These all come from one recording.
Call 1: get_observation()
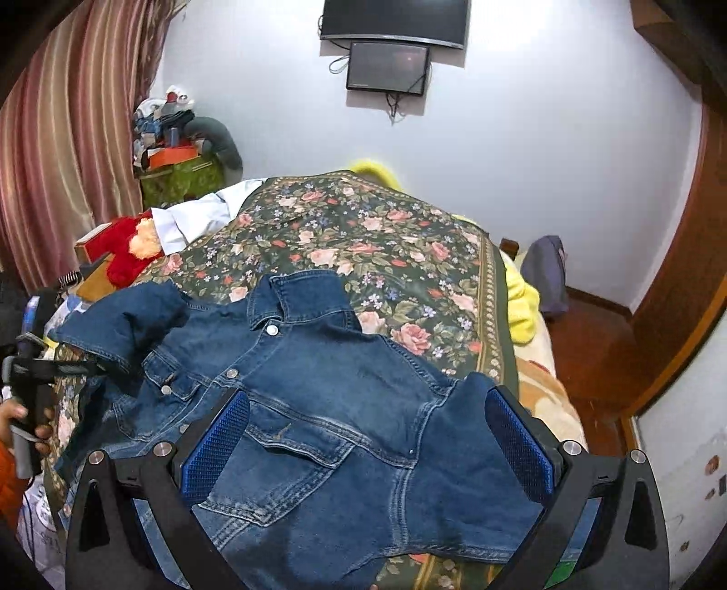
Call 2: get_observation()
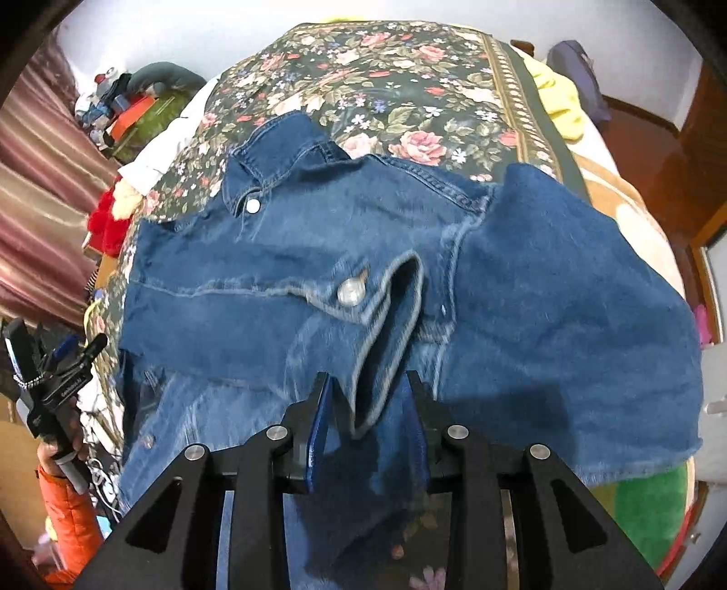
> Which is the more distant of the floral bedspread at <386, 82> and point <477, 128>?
The floral bedspread at <386, 82>
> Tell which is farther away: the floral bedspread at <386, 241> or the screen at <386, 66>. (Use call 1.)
The screen
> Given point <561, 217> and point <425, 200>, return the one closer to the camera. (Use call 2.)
Point <561, 217>
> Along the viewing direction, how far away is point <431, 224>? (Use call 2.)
Around 19.4 centimeters
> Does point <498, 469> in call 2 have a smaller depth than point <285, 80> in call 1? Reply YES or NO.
YES
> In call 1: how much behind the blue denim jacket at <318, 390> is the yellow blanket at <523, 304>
Around 18.6 centimeters
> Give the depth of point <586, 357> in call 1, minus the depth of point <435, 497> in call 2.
106.1 centimeters
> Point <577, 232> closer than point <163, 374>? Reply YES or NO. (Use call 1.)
NO
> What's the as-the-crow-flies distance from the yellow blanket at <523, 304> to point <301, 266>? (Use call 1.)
Around 43.7 centimeters
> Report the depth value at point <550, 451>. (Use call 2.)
Around 6.0 centimeters
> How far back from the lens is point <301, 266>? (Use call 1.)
Around 50.3 centimeters
